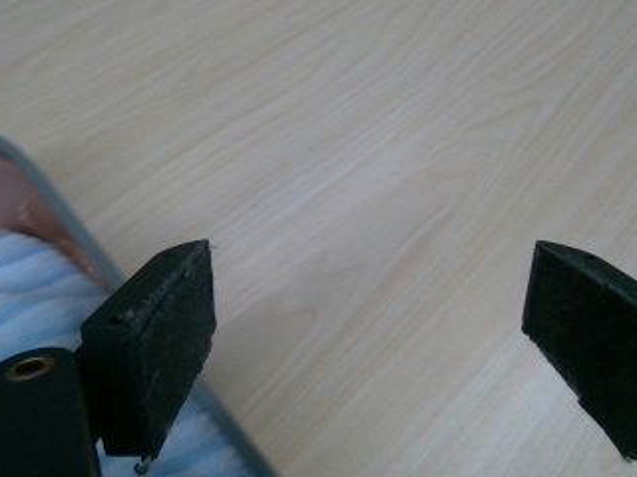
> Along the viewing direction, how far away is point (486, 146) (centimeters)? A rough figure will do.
About 31 centimeters from the camera.
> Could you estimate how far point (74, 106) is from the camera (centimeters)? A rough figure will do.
I'd say 29 centimeters.
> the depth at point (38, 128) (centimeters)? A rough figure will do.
Roughly 28 centimeters from the viewpoint.
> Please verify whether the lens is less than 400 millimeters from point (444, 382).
Yep
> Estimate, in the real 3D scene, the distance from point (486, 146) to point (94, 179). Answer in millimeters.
About 266 millimeters.
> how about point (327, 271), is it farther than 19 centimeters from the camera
Yep
